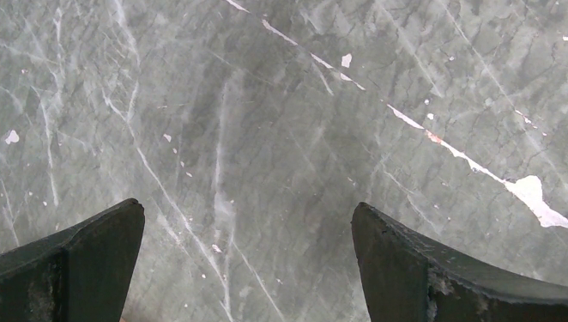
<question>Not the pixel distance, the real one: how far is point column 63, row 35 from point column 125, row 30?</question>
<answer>5.5cm</answer>
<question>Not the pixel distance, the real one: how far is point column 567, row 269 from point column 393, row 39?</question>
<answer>15.7cm</answer>
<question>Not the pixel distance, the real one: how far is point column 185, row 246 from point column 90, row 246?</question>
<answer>14.5cm</answer>
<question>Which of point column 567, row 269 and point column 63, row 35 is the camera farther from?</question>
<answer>point column 63, row 35</answer>
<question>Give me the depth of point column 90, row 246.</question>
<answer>10.1cm</answer>
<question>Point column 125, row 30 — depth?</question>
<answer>26.6cm</answer>
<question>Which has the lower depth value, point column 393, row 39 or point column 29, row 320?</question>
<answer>point column 29, row 320</answer>
